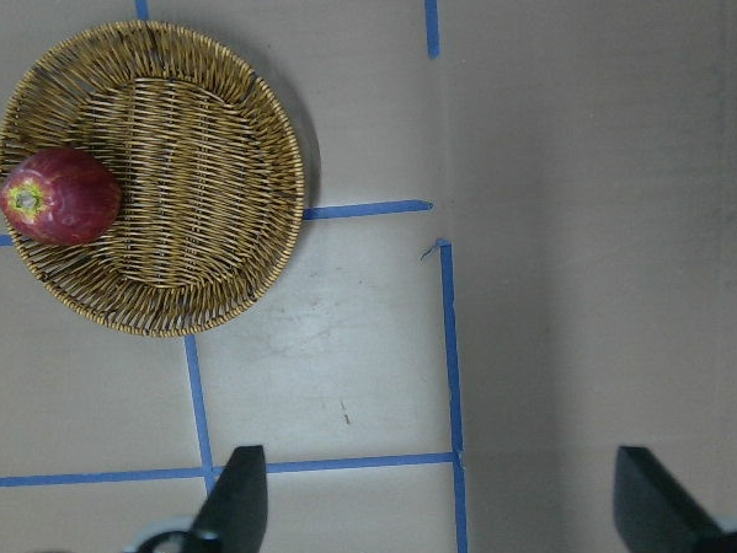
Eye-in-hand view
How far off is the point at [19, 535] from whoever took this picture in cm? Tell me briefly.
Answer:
About 58.9 centimeters from the camera.
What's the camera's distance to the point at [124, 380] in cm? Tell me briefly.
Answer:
Depth: 54.8 centimeters.
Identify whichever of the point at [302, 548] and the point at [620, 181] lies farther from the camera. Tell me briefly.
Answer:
The point at [302, 548], by depth.
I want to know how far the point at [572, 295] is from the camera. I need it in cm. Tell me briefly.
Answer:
That's 50.7 centimeters.
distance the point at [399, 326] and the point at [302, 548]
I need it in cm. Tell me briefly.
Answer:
Somewhere around 25.2 centimeters.
